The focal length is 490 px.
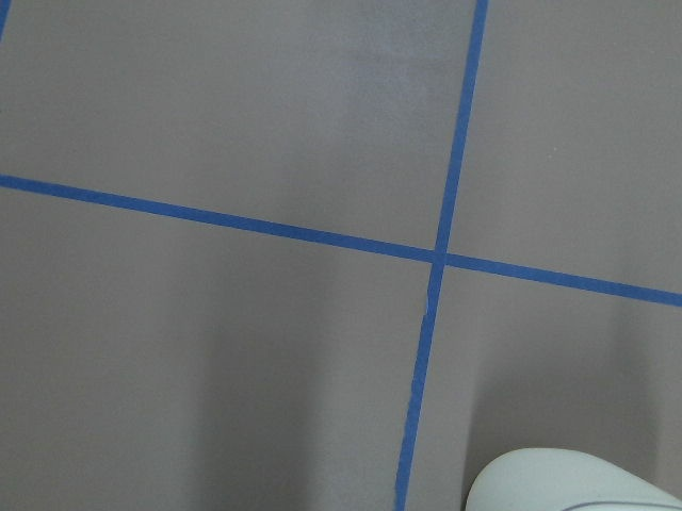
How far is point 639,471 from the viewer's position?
375mm

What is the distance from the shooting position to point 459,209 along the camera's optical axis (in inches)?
15.64

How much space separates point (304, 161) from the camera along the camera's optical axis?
404 mm

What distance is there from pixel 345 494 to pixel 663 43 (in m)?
0.447

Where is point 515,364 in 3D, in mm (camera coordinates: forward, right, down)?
(385, 135, 87)

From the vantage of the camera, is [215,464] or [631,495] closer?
[631,495]

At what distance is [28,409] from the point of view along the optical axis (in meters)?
0.389

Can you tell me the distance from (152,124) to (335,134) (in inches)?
5.97

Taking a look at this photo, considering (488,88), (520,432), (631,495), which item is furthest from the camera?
(488,88)

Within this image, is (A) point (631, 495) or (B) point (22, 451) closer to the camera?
(A) point (631, 495)

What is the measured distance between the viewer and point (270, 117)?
1.337 ft

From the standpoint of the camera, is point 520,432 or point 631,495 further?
point 520,432

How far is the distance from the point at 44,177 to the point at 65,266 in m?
0.078

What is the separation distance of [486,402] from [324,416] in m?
0.126

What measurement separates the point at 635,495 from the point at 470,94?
0.994ft

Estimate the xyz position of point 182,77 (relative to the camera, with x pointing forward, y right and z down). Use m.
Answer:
(0.413, -0.134, -0.148)

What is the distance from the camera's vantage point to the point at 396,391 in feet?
1.262

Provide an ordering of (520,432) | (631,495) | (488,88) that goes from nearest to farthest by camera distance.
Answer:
(631,495) < (520,432) < (488,88)

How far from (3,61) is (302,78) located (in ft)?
0.839

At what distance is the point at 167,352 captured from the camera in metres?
0.391

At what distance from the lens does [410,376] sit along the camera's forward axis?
0.386 m

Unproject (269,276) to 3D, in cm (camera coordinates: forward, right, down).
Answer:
(39.5, -5.9, 1.8)

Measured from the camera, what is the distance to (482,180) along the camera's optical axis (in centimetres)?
39.9
